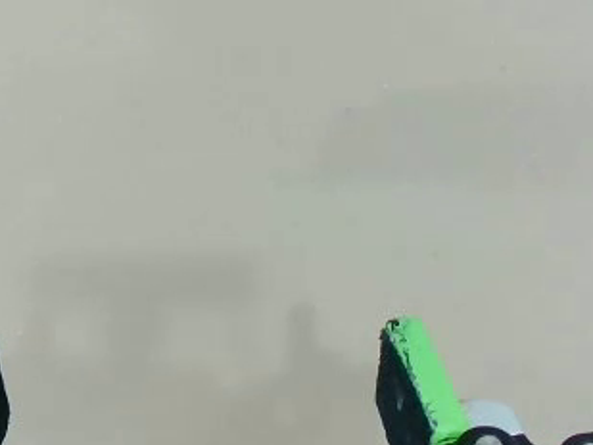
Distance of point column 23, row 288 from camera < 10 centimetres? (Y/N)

N

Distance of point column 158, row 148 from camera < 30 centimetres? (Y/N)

Y

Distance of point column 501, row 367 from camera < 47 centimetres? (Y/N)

Y

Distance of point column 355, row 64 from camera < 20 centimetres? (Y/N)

N

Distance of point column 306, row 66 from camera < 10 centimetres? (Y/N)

N

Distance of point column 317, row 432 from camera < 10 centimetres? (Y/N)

N

